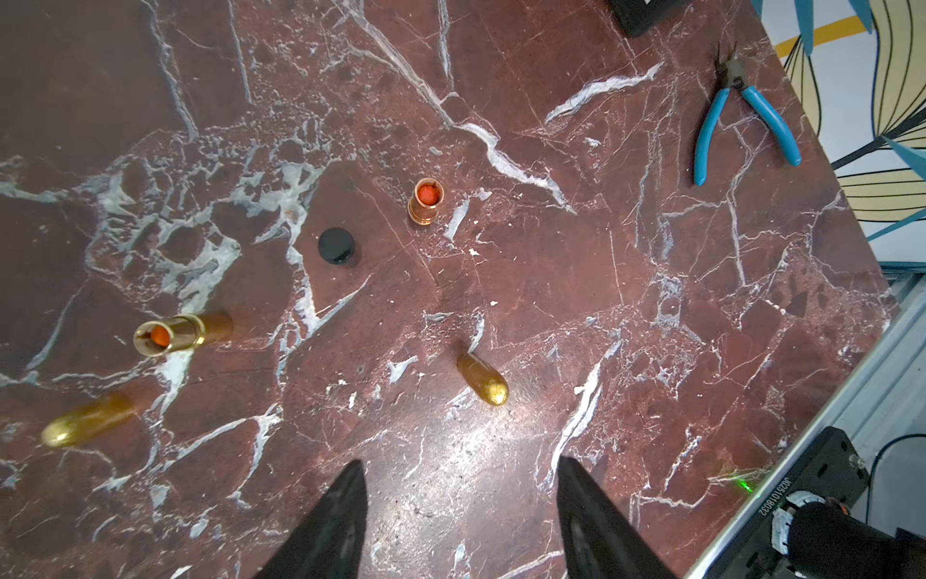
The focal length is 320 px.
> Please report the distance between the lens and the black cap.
18.5 cm
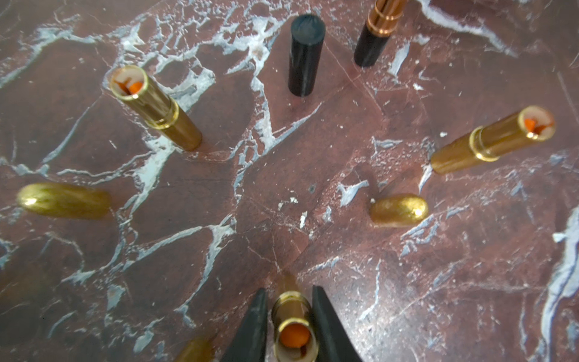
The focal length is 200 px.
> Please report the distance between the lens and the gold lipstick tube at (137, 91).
9.3 cm
